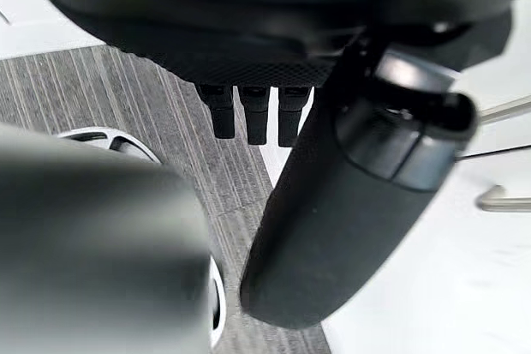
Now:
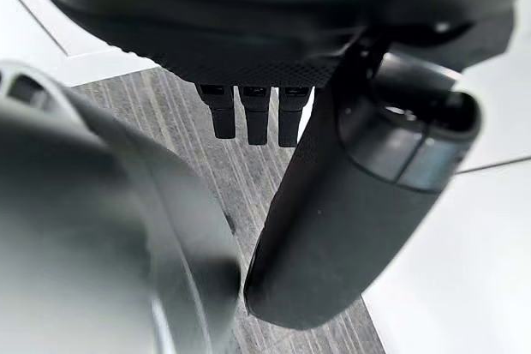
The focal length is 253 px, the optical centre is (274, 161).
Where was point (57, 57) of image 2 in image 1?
[0, 26]
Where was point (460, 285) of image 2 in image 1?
hidden
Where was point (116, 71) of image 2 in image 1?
[64, 44]
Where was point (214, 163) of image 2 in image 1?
[168, 148]
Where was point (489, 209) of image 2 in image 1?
hidden
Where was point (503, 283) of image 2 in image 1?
[401, 263]
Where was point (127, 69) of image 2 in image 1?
[76, 44]
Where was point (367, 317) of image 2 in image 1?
hidden
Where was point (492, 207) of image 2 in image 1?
hidden
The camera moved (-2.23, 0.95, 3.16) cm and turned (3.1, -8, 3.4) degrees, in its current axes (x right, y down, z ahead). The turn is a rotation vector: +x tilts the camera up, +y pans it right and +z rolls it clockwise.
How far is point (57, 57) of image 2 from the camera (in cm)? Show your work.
Match in image 1: (0, 26)
Lens distortion: too large to triangulate
Depth by eye ≈ 43.3 cm
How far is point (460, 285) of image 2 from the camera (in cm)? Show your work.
Match in image 1: hidden, so can't triangulate
Depth by eye ≈ 30.2 cm
